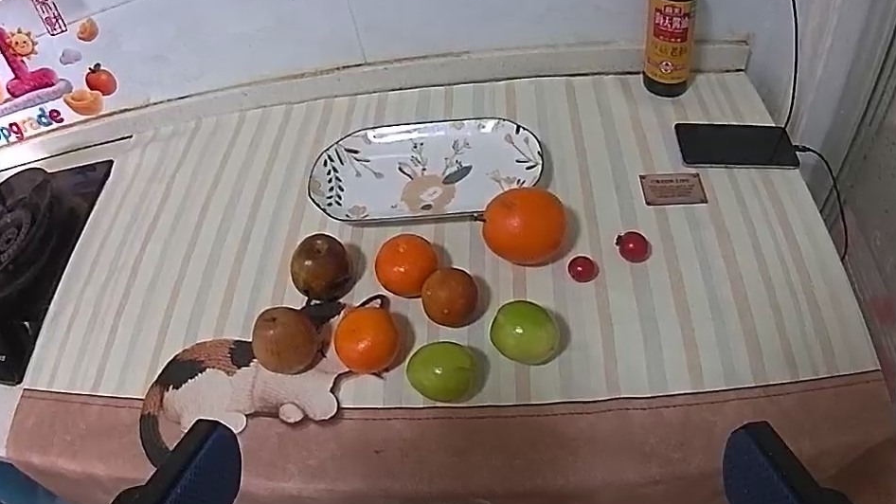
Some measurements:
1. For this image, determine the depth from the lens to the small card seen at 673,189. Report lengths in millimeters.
650 mm
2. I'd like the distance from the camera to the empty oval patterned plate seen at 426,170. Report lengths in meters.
0.700 m
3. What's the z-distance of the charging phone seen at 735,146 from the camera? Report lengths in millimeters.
676 mm
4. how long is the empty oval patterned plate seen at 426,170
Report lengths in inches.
11.5 in
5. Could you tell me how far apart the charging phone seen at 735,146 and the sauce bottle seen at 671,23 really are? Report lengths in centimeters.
17.3 cm
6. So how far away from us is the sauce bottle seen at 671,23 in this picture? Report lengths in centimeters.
65.9 cm
